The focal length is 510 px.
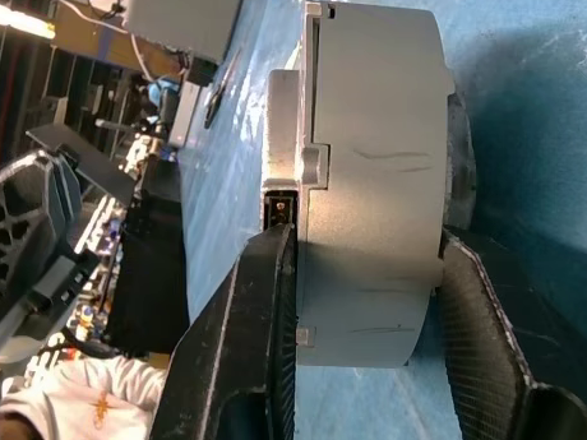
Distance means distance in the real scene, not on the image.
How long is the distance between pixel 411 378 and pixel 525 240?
0.148 feet

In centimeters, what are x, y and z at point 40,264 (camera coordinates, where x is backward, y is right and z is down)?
(-20.1, -9.9, 1.7)

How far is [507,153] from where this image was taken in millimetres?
113

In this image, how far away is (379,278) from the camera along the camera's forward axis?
8.9 centimetres

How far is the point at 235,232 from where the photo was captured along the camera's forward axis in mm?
376

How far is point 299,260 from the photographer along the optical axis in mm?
89

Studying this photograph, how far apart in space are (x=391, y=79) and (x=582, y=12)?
0.046m

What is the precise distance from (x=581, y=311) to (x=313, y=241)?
49 millimetres

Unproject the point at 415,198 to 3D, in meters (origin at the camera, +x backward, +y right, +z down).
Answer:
(-0.086, 0.021, -0.004)

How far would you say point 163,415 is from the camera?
0.198ft

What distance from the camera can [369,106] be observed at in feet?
0.293

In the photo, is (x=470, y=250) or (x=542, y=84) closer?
(x=470, y=250)

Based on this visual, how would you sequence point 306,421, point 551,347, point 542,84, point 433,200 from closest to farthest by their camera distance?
point 551,347, point 433,200, point 542,84, point 306,421

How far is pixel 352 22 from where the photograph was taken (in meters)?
0.097

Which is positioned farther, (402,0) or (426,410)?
(402,0)

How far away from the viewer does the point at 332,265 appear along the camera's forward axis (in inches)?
3.50

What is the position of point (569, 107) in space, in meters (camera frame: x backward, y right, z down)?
(-0.098, 0.056, -0.023)

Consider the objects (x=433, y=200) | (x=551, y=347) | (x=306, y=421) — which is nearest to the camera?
(x=551, y=347)

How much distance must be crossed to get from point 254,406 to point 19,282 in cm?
16.9

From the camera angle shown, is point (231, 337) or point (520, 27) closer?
point (231, 337)

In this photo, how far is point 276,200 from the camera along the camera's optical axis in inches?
3.84

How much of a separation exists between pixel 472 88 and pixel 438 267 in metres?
0.067
